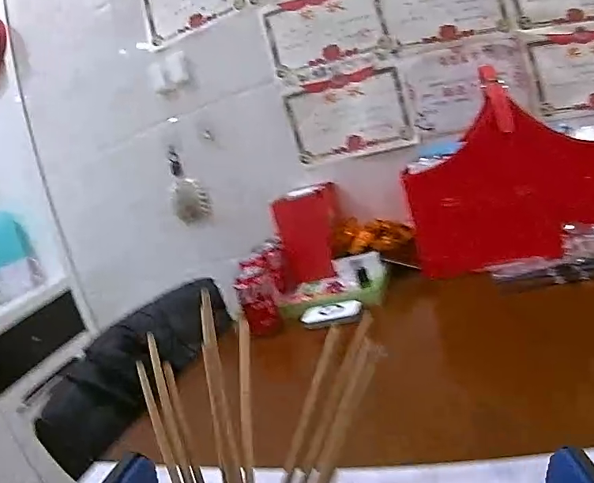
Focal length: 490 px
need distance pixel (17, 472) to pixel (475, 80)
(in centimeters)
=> My estimate is 150.0 centimeters.
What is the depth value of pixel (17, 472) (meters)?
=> 1.070 meters from the camera.
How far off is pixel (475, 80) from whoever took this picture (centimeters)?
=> That's 96.1 centimeters.
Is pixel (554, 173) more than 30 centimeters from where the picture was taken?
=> yes
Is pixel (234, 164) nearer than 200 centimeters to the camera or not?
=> yes
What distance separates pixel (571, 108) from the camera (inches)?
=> I'd estimate 35.6 inches.
